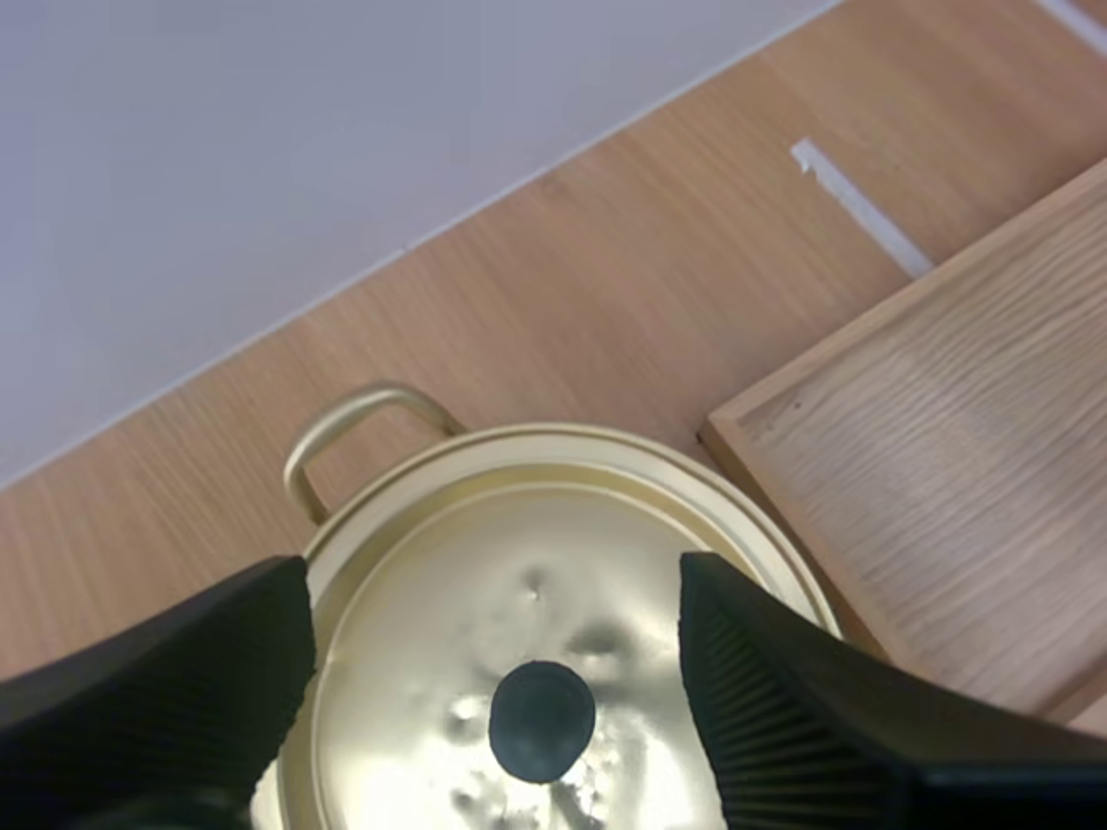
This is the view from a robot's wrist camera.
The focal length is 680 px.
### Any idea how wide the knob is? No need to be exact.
26 mm

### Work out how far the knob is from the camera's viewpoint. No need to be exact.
159 mm

